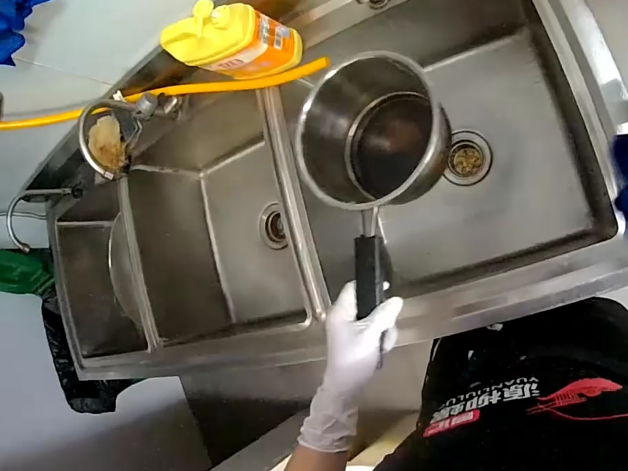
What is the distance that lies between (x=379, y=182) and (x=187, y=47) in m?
0.359

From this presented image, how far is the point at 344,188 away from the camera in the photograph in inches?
22.53

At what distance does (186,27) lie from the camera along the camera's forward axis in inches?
19.96

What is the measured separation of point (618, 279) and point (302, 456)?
17.56 inches

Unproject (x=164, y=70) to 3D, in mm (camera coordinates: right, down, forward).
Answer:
(-334, -332, 812)

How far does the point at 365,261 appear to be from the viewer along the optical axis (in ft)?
1.524

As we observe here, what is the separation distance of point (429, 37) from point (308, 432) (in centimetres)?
73.4

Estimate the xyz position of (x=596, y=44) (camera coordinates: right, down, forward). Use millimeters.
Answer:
(376, -266, 443)

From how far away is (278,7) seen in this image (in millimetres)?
668

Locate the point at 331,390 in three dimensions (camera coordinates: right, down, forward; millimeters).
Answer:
(12, 162, 425)

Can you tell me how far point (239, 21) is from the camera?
532 millimetres

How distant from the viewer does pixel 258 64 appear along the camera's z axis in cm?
64.1

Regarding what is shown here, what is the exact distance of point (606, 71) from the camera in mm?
438

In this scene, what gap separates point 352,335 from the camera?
1.384ft

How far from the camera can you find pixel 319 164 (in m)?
0.585

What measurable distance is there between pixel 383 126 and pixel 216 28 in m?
0.280
